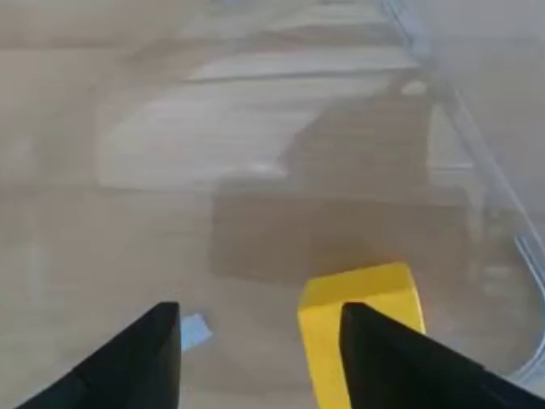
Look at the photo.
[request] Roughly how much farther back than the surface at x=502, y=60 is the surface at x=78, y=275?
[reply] About 3 centimetres.
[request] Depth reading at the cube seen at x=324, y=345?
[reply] About 13 centimetres.
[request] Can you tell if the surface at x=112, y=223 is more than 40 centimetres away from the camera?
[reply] No.
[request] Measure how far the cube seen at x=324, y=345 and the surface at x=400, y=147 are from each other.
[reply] About 6 centimetres.
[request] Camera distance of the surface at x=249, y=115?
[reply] About 16 centimetres.
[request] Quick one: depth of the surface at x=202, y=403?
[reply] About 17 centimetres.
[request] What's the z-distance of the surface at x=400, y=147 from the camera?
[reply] About 15 centimetres.
